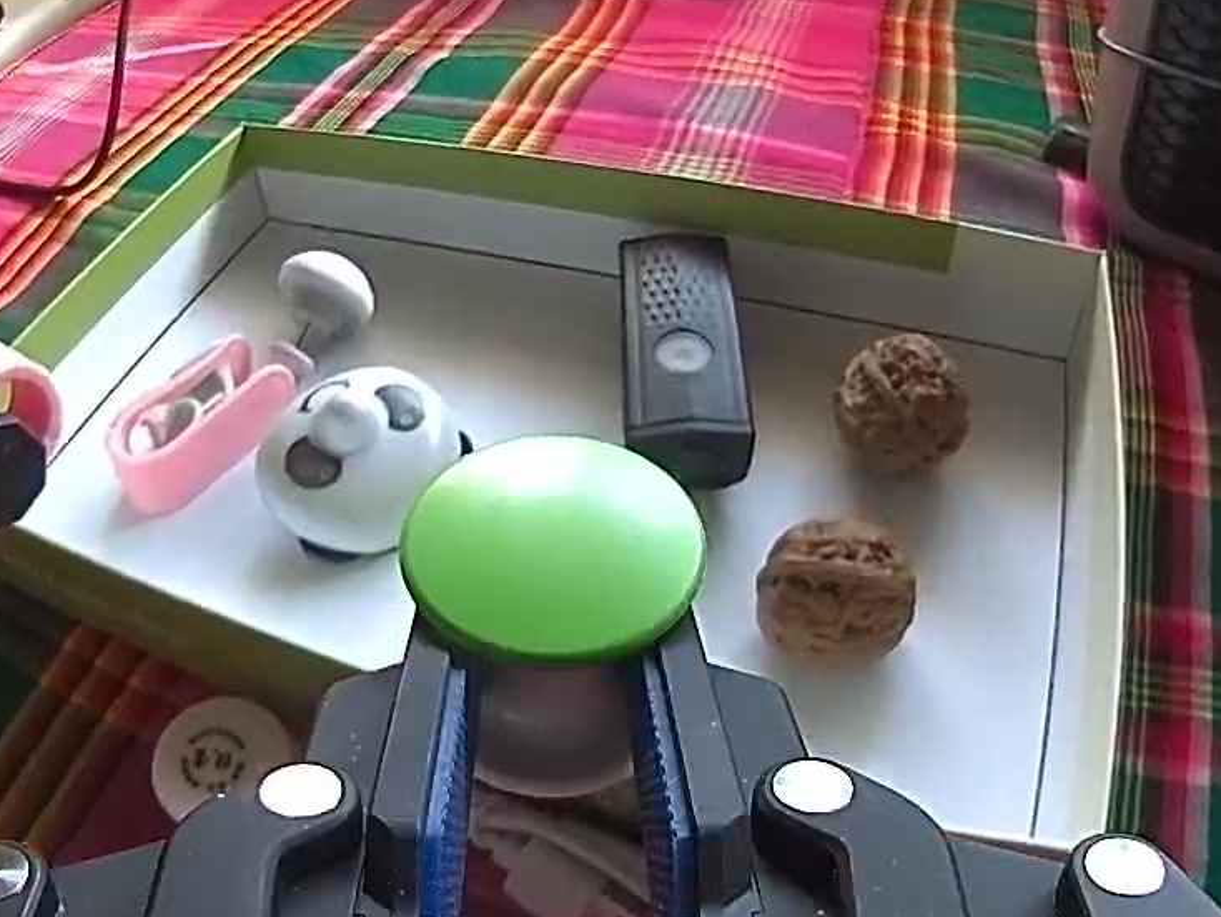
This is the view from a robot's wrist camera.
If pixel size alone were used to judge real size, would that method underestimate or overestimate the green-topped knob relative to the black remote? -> overestimate
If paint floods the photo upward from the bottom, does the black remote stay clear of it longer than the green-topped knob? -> yes
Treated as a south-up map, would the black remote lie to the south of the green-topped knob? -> yes
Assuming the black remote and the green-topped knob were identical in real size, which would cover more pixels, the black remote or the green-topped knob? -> the green-topped knob
